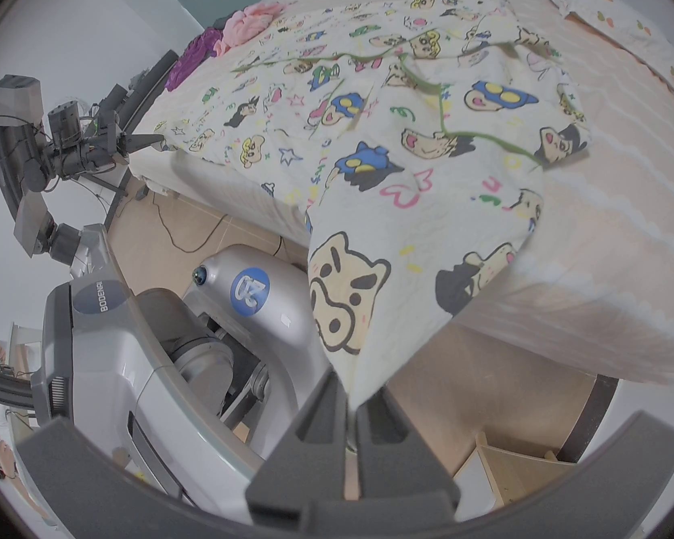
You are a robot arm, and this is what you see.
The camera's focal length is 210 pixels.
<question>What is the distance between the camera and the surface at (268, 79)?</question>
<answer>23.4 centimetres</answer>
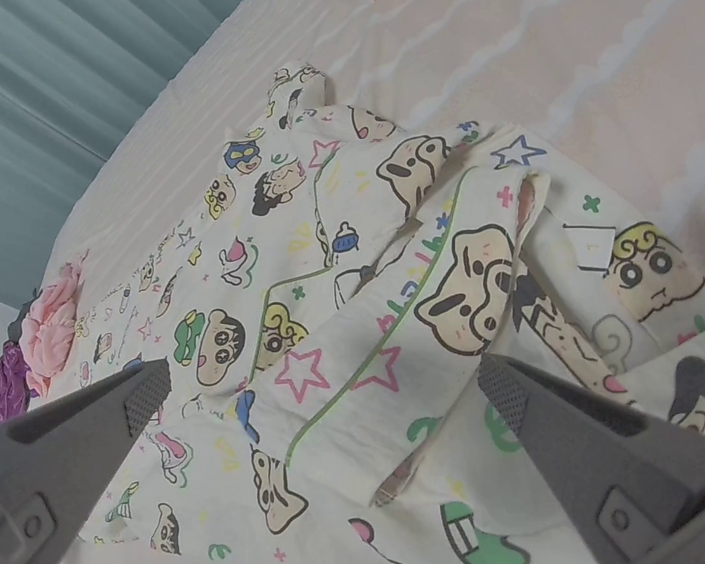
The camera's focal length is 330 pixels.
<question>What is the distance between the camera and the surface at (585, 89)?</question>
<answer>14.1 centimetres</answer>
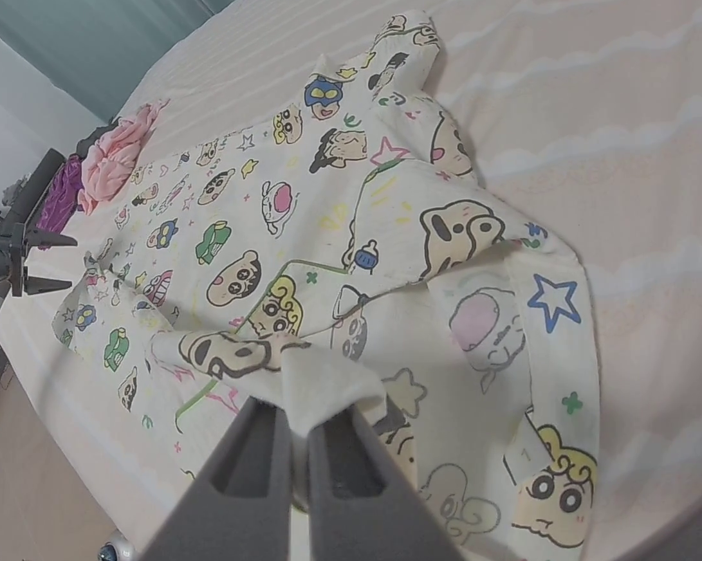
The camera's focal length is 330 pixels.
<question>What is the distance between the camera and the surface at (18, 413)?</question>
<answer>132.3 centimetres</answer>
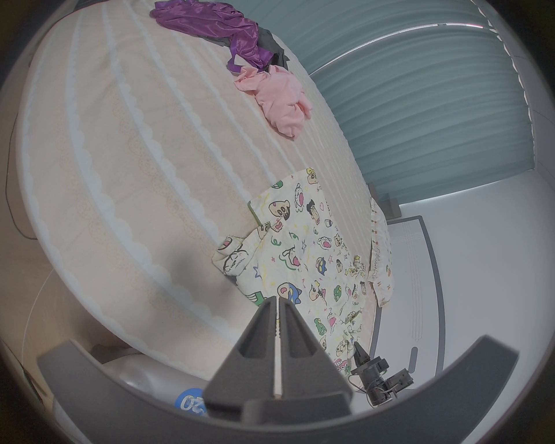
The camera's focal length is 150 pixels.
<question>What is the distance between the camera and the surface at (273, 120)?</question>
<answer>29.6 centimetres</answer>
